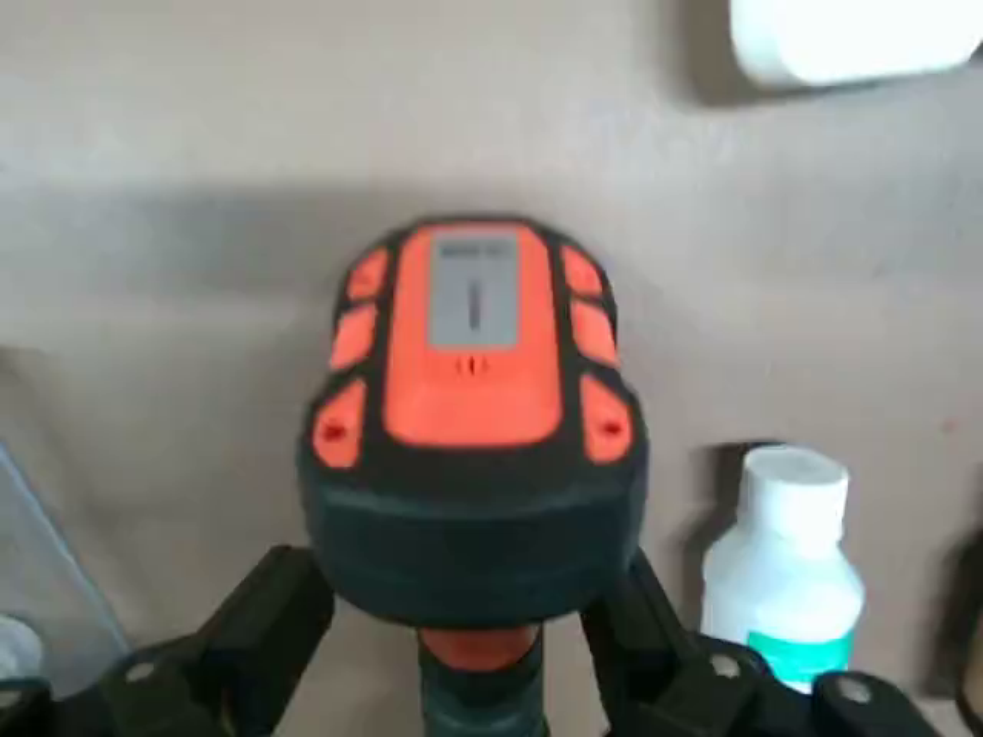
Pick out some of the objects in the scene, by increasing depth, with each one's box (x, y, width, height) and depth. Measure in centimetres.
- white plastic container: [730, 0, 253, 88]; 13.0 cm
- white plastic bottle: [700, 445, 165, 247]; 17.0 cm
- clear plastic container: [0, 442, 129, 255]; 21.2 cm

